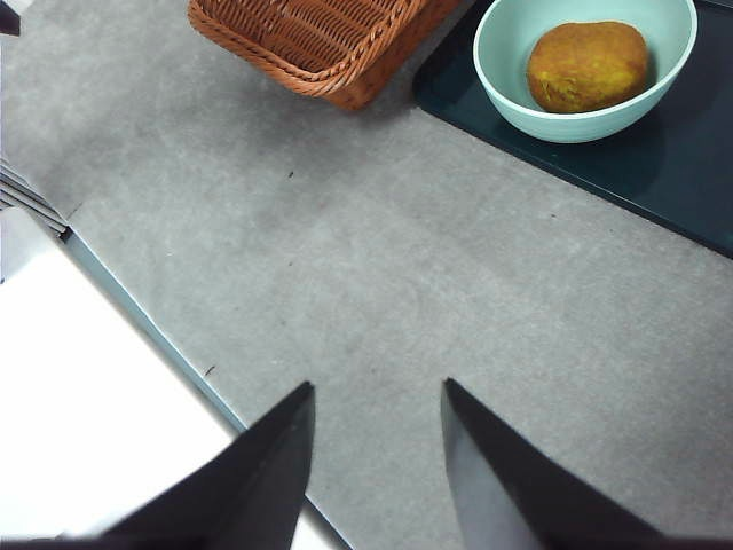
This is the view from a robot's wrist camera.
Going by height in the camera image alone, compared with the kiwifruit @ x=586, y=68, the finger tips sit lower.
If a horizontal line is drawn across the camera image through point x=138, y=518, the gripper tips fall above it.
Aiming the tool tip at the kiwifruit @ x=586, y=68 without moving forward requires 12 centimetres right and 7 centimetres up.
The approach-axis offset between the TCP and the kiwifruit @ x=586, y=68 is 22 centimetres.
